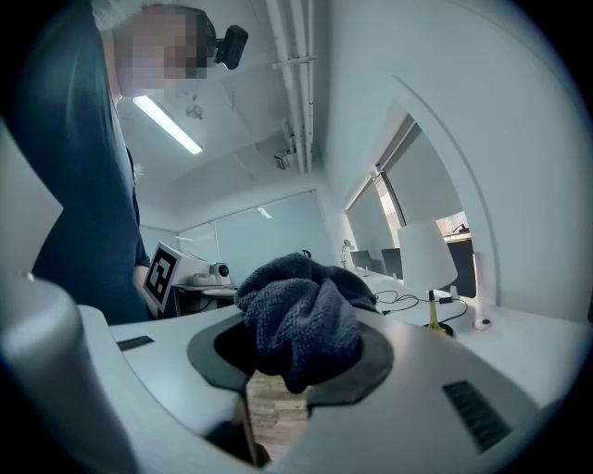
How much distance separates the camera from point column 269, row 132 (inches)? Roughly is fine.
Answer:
about 102 in
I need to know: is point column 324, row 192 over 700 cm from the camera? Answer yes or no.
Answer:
no
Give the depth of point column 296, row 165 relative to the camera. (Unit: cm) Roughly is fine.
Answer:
about 292 cm
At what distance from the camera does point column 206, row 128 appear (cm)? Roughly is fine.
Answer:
about 205 cm
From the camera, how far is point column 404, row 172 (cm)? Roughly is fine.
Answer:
about 89 cm
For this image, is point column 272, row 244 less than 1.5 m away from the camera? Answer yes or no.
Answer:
no
